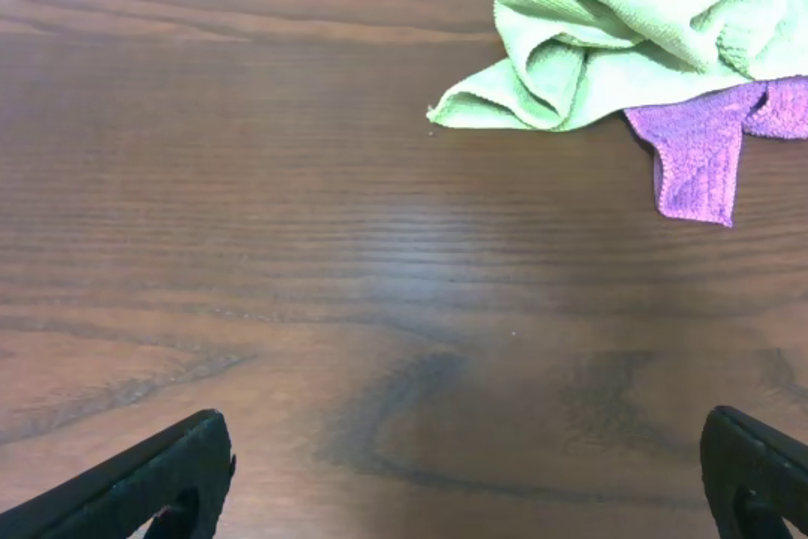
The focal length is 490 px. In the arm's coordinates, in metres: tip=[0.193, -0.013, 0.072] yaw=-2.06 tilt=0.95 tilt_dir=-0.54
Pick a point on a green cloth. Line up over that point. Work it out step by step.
Green cloth: at (606, 54)
Spot straight below the gripper: (442, 488)
Gap right in the picture ≈ 0.079 m
Gap up in the picture ≈ 0.202 m
Picture right, in the arm's axes = (cos(yaw), sin(yaw)) = (cos(-2.06), sin(-2.06)) = (-0.470, -0.883)
Picture up, in the arm's axes = (-sin(yaw), cos(yaw)) = (0.883, -0.470)
Move = gap right × picture right + gap up × picture up = 0.079 × (-0.470, -0.883) + 0.202 × (0.883, -0.470) = (0.141, -0.165) m
Goal = tip + move = (0.193, -0.013) + (0.141, -0.165) = (0.334, -0.178) m
Length of the move = √(0.141² + (-0.165)²) = 0.217 m
Lined up to begin with (within 0.02 m)? 0.217 ≥ 0.02, so no
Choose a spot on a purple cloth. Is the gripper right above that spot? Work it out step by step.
Purple cloth: at (799, 107)
Spot straight below the gripper: (442, 488)
Gap right in the picture ≈ 0.179 m
Gap up in the picture ≈ 0.177 m
Picture right, in the arm's axes = (cos(yaw), sin(yaw)) = (cos(-2.06), sin(-2.06)) = (-0.470, -0.883)
Picture up, in the arm's axes = (-sin(yaw), cos(yaw)) = (0.883, -0.470)
Move = gap right × picture right + gap up × picture up = 0.179 × (-0.470, -0.883) + 0.177 × (0.883, -0.470) = (0.072, -0.241) m
Goal = tip + move = (0.193, -0.013) + (0.072, -0.241) = (0.265, -0.254) m
Length of the move = √(0.072² + (-0.241)²) = 0.252 m
Lined up (within 0.02 m)? 0.252 ≥ 0.02, so no
